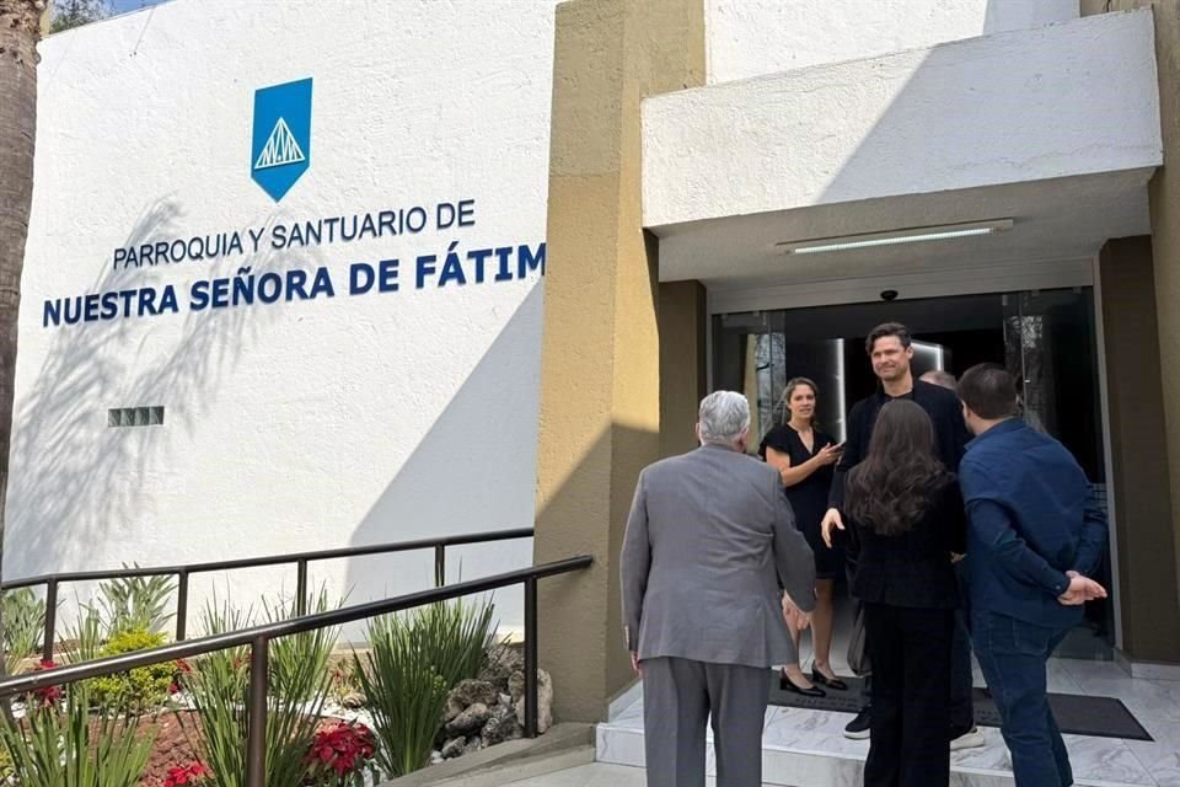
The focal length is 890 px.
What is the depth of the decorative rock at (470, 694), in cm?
449.4
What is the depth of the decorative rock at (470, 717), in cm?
429.7
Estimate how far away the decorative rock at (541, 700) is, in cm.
432.6
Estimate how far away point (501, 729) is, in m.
4.285
